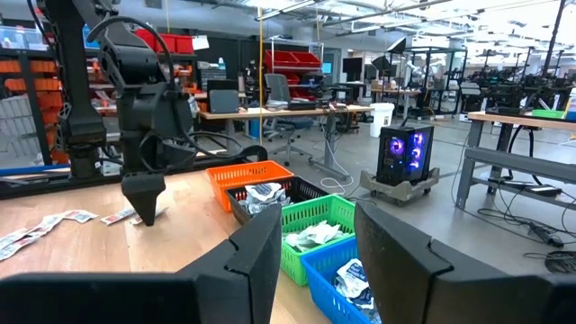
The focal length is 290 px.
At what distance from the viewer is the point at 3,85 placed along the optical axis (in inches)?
77.69

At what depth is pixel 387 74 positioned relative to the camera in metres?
4.716

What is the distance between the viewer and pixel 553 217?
214.2 cm

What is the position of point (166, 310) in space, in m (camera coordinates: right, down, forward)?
(-0.015, 0.018, 0.036)

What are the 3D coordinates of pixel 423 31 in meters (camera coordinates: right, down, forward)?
(2.228, -2.180, 4.802)

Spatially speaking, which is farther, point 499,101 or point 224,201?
point 499,101

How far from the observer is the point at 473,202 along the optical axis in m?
2.389

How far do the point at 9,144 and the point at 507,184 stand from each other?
12.102 ft

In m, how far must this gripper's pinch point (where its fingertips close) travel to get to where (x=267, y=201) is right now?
0.380

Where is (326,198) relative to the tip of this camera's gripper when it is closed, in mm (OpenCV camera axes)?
(49, 38, 361)

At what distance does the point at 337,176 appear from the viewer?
9.359 feet

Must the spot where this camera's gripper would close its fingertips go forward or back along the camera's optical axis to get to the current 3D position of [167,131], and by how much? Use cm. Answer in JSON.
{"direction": "forward", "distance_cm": 29.1}

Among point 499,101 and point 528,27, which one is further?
point 528,27

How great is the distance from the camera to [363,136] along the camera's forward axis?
4.482 meters

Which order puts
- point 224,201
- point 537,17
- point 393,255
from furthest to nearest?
point 537,17 → point 224,201 → point 393,255

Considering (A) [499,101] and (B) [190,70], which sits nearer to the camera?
(B) [190,70]

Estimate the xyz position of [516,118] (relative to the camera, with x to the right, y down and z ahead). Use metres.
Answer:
(1.292, -0.256, 1.643)

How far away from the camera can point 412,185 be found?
2.377m

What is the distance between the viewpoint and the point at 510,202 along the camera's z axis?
7.747 ft

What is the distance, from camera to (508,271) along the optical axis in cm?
155.0

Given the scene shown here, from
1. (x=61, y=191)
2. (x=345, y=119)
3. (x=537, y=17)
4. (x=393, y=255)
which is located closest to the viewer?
(x=393, y=255)

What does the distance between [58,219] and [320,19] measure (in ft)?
16.476

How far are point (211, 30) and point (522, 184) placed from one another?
14.263 feet

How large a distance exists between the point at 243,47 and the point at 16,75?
2.785m

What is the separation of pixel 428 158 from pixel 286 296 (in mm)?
2448

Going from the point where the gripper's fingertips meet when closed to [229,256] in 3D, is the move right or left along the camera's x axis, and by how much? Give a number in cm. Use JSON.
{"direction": "left", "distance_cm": 2.4}

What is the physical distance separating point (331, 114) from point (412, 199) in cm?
107.4
